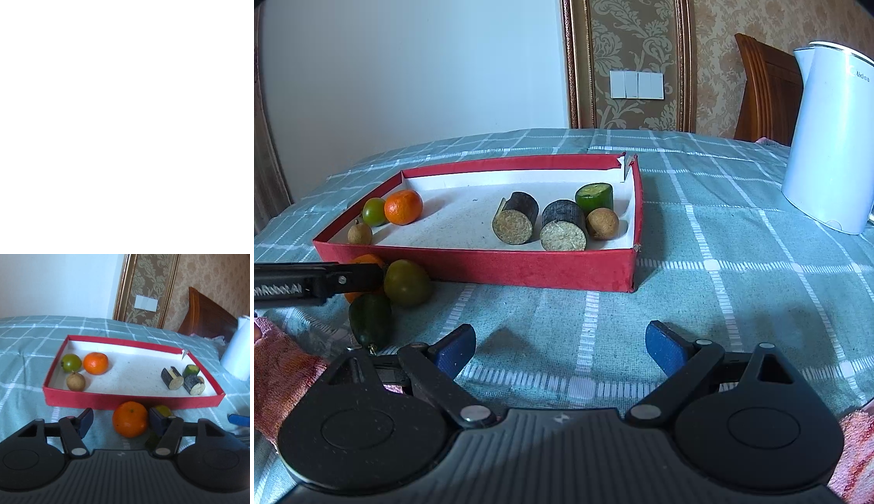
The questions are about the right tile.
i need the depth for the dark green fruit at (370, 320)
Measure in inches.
Estimated at 5.9 in.
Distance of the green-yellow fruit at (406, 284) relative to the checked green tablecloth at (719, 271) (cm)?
Estimated: 22.5 cm.
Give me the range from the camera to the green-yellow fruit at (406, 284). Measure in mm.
Approximately 174 mm.
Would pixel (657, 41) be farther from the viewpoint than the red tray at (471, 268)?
Yep
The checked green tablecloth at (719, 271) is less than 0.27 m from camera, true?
Yep
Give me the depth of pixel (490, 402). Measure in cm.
The camera is 13.1 cm from pixel (490, 402).
